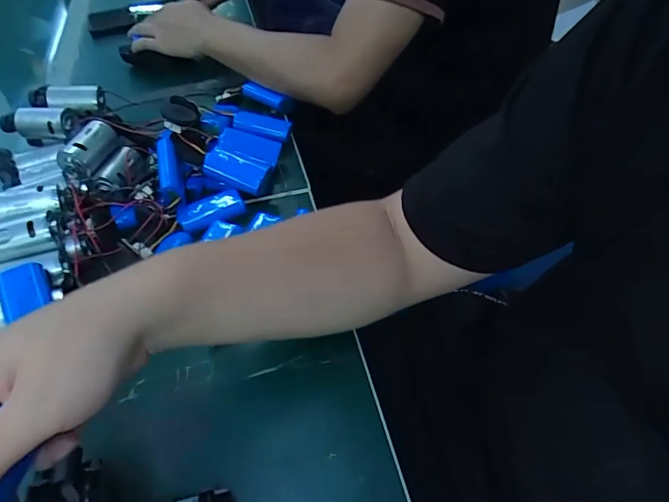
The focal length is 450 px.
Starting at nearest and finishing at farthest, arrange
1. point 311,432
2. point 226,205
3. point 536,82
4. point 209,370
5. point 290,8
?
1. point 536,82
2. point 311,432
3. point 209,370
4. point 226,205
5. point 290,8

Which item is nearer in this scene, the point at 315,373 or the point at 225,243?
the point at 225,243

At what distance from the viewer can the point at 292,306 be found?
0.319m

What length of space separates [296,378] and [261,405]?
34mm

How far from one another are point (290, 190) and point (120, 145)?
0.193 metres

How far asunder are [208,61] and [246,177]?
287mm

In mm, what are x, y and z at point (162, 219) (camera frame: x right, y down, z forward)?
(-169, -31, 423)

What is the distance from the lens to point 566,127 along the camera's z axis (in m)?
0.256

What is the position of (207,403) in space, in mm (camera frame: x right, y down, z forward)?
(-99, 118, 339)

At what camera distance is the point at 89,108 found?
1.681ft

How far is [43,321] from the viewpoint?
8.20 inches

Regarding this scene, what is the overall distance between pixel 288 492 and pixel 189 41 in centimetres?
59.0

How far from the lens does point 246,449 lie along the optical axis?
12.48 inches

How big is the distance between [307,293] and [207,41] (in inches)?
18.00

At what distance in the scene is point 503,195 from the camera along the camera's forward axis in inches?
11.44

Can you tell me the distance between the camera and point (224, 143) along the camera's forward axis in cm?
48.6

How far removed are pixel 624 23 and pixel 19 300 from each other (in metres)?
0.422

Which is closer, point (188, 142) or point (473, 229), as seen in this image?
point (473, 229)

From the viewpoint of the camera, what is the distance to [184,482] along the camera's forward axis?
0.300 metres

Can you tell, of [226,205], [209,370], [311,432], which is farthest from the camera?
[226,205]

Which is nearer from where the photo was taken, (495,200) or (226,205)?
(495,200)

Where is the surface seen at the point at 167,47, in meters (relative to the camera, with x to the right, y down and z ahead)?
(-0.245, -0.296, 0.635)

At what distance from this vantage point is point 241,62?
592 millimetres
